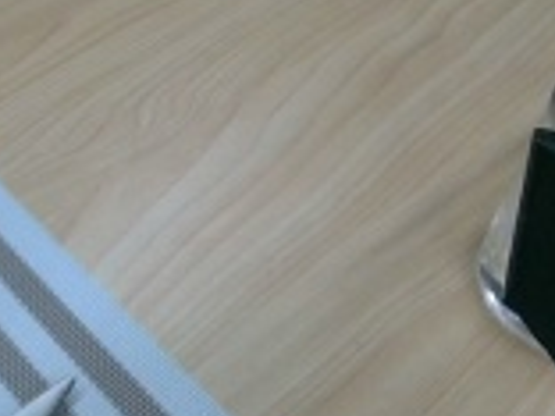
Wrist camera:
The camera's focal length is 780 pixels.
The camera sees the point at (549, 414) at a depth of 27 centimetres.
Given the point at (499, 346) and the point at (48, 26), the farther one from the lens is the point at (48, 26).
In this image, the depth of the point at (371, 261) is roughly 31 centimetres.
